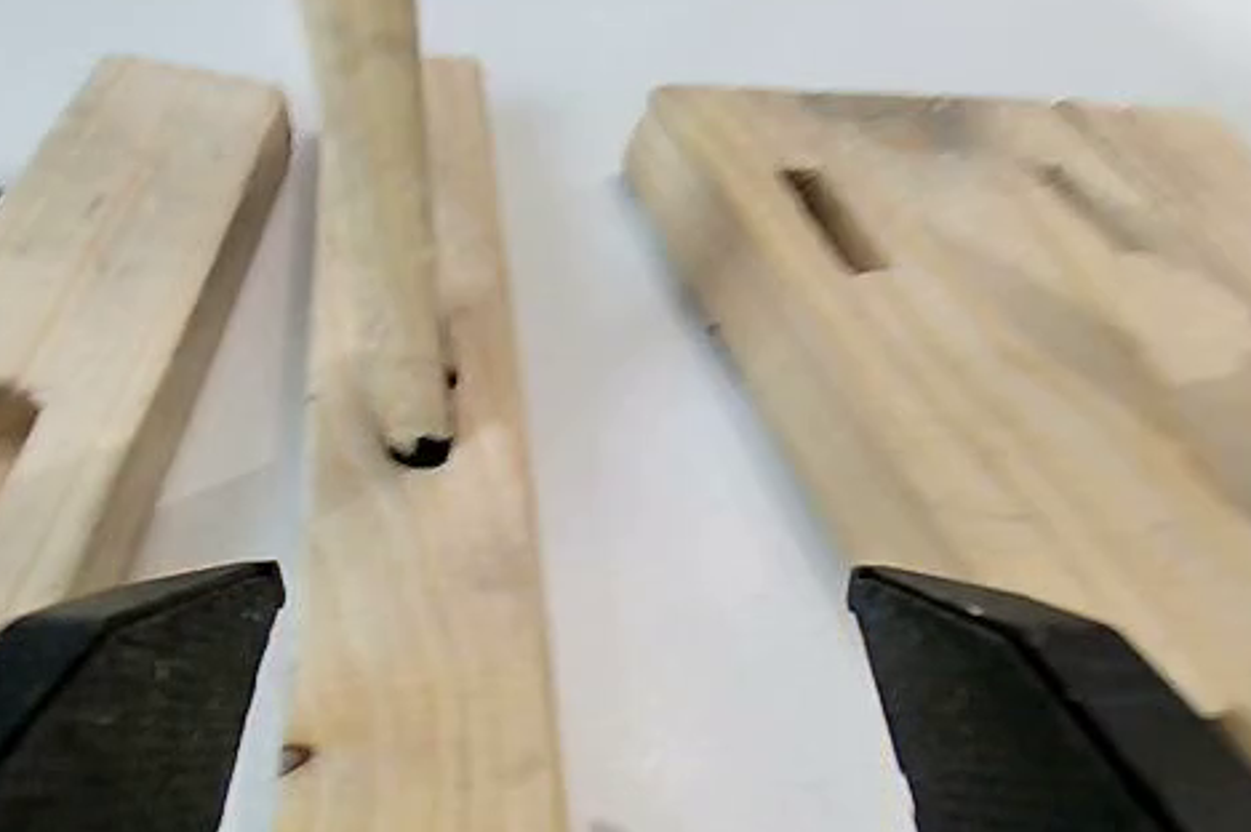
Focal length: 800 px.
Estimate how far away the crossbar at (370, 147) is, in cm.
9.0
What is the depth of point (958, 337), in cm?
16.8
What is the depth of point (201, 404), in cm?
14.6
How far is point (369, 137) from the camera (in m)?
0.088
